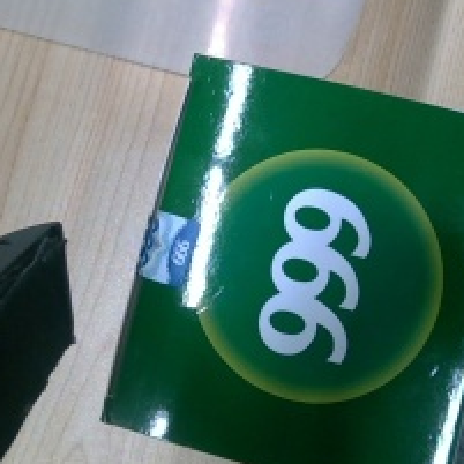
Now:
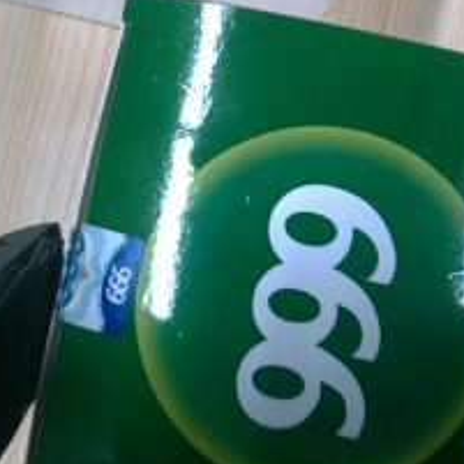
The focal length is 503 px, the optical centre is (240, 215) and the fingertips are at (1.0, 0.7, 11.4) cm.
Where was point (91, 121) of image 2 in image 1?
[148, 144]
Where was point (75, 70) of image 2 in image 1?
[136, 104]
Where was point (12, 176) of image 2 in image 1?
[83, 187]
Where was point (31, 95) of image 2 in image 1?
[100, 123]
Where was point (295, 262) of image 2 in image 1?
[301, 240]
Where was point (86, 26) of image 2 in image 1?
[146, 70]
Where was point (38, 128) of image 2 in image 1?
[104, 149]
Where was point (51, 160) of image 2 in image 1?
[114, 174]
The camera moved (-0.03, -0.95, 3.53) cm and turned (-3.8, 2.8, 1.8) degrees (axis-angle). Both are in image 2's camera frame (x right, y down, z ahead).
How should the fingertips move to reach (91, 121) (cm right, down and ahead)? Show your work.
Same point in image 1: (148, 144)
Lens distortion: small
Without the rotation = (148, 144) rotated by (3.8, -2.8, -1.8) degrees = (118, 112)
Shift in x = 118 - 91 = 27 px
Pixels from centre = 118 - 240 = -122 px
Depth = (focal length · move right - pixels from centre · move ahead) / shift = (503 · (-0.03) - (-122) · 3.53) / 27 = (-15.09 - (-430.66)) / 27 = 415.57 / 27 = 15.4 cm
Right of the camera = (x - centre x) · depth / focal length = (91 - 240) · 15.4 / 503 = -4.6 cm
Down from the camera = (y - centre y) · depth / focal length = (121 - 215) · 15.4 / 503 = -2.9 cm
Offset = (right, down, depth) - fingertips = (-4.6, -2.9, 15.4) - (1.0, 0.7, 11.4) = (-5.6, -3.6, 4.0) cm
Would the fingertips close on that exact spot? no
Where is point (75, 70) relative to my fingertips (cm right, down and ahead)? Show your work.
Same point in image 1: (136, 104)
Lens distortion: small
Without the rotation = (136, 104) rotated by (3.8, -2.8, -1.8) degrees = (104, 71)
Shift in x = 104 - 75 = 29 px
Pixels from centre = 104 - 240 = -136 px
Depth = (focal length · move right - pixels from centre · move ahead) / shift = (503 · (-0.03) - (-136) · 3.53) / 29 = (-15.09 - (-480.08)) / 29 = 464.99 / 29 = 16.0 cm
Right of the camera = (x - centre x) · depth / focal length = (75 - 240) · 16.0 / 503 = -5.2 cm
Down from the camera = (y - centre y) · depth / focal length = (70 - 215) · 16.0 / 503 = -4.6 cm
Offset = (right, down, depth) - fingertips = (-5.2, -4.6, 16.0) - (1.0, 0.7, 11.4) = (-6.2, -5.3, 4.6) cm
Would the fingertips close on that exact spot? no
